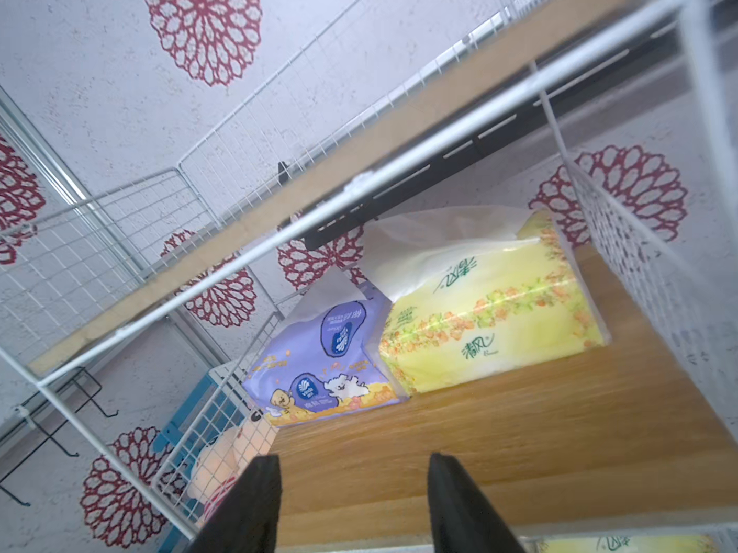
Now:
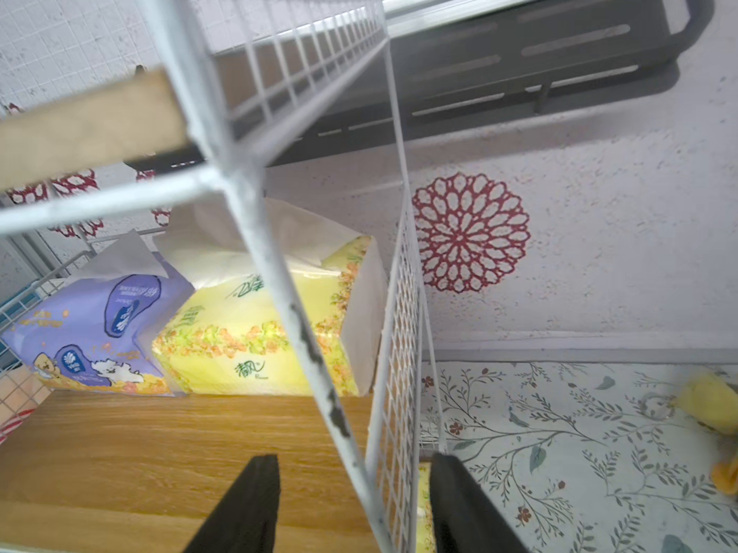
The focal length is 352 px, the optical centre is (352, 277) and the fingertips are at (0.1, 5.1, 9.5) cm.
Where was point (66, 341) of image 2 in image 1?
[297, 372]
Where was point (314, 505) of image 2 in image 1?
[611, 446]
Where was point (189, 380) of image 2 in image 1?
[414, 377]
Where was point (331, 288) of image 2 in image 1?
[539, 250]
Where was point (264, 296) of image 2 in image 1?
[476, 275]
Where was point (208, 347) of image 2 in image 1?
[434, 335]
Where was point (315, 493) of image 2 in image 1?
[603, 436]
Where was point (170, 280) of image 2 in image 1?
[369, 300]
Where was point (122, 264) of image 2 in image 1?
[322, 303]
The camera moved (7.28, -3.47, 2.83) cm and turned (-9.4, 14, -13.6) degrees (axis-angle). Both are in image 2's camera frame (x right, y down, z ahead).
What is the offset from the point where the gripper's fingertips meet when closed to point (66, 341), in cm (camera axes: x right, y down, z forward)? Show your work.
In image 1: (297, 372)
Lens distortion: small
Corrected for the turn = (297, 372) rotated by (9.4, -14, 13.6) degrees = (191, 291)
Parallax in x = 191 - 66 = 125 px
Pixels from centre = 191 - 352 = -161 px
Depth = (focal length · move right - pixels from centre · move ahead) / parallax = (352 · 7.28 - (-161) · 2.83) / 125 = (2562.56 - (-455.63)) / 125 = 3018.19 / 125 = 24.1 cm
Right of the camera ≈ -19.7 cm
Down from the camera ≈ 4.1 cm
From the fingertips = (right, down, depth) - fingertips = (-19.7, 4.1, 24.1) - (0.1, 5.1, 9.5) = (-19.8, -1.0, 14.6) cm
Between the fingers? no
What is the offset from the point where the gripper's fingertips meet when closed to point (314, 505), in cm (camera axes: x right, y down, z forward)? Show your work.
In image 1: (611, 446)
Lens distortion: small
Corrected for the turn = (611, 446) rotated by (9.4, -14, 13.6) degrees = (455, 401)
Parallax in x = 455 - 314 = 141 px
Pixels from centre = 455 - 352 = 103 px
Depth = (focal length · move right - pixels from centre · move ahead) / parallax = (352 · 7.28 - 103 · 2.83) / 141 = (2562.56 - 291.49) / 141 = 2271.07 / 141 = 16.1 cm
Right of the camera ≈ -1.8 cm
Down from the camera ≈ 9.8 cm
From the fingertips = (right, down, depth) - fingertips = (-1.8, 9.8, 16.1) - (0.1, 5.1, 9.5) = (-1.9, 4.7, 6.6) cm
Between the fingers? no
